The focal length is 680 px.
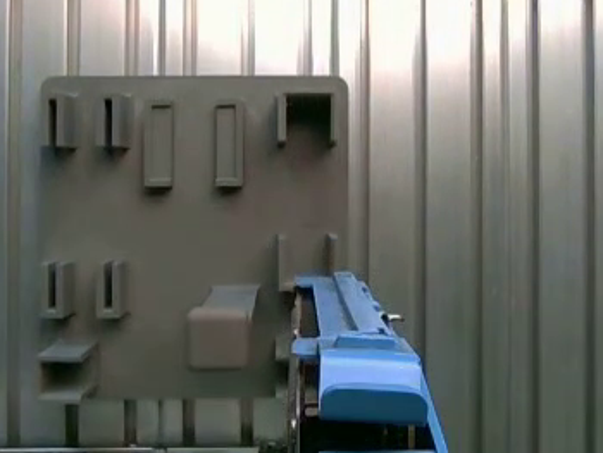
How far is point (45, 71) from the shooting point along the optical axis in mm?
459

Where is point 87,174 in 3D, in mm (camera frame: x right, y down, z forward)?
(-143, -35, 455)

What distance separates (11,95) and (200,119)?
13.2 centimetres

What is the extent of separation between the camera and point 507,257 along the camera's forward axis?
1.552 ft

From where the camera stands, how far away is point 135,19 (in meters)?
0.459

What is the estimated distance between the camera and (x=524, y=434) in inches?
18.89

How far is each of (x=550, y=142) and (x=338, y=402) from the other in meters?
0.407

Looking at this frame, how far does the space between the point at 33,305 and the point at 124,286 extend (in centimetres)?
6.8

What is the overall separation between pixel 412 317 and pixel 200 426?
6.39 inches

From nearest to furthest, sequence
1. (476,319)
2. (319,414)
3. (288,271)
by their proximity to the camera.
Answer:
(319,414) → (288,271) → (476,319)

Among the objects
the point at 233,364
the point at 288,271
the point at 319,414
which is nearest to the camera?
the point at 319,414

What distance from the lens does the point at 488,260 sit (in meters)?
0.473

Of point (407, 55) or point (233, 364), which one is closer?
point (233, 364)

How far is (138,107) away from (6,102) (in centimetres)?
9.3

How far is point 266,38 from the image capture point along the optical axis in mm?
461

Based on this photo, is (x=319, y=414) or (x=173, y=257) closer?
(x=319, y=414)

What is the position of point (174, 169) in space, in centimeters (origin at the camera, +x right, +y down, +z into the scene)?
(-8.4, -3.8, 45.4)

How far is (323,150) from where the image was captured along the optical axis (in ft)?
1.502

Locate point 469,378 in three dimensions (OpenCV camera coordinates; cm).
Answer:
(11.6, 10.5, 47.7)

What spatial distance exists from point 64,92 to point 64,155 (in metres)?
0.042

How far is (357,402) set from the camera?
4.27 inches

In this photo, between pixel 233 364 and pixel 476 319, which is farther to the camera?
pixel 476 319

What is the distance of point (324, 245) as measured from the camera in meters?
0.453
